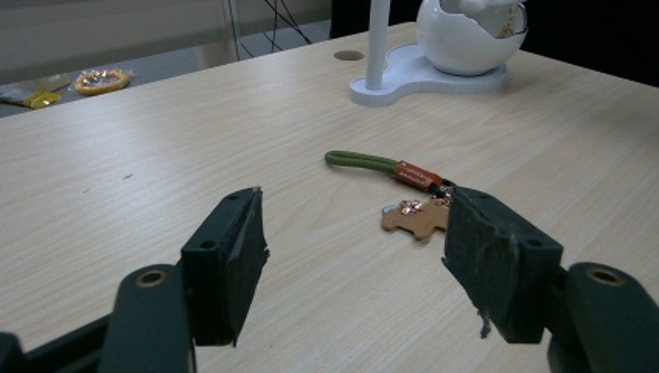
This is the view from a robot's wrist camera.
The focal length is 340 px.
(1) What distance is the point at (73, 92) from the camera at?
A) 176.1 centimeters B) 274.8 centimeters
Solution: A
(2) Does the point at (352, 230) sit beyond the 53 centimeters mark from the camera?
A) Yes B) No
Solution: B
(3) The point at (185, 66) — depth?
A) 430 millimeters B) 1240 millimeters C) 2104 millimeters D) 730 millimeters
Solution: C
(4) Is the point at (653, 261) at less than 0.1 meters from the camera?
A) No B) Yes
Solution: A
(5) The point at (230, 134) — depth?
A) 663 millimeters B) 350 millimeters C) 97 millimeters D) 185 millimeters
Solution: B
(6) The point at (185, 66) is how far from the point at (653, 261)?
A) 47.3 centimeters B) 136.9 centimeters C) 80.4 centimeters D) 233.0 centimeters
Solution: D
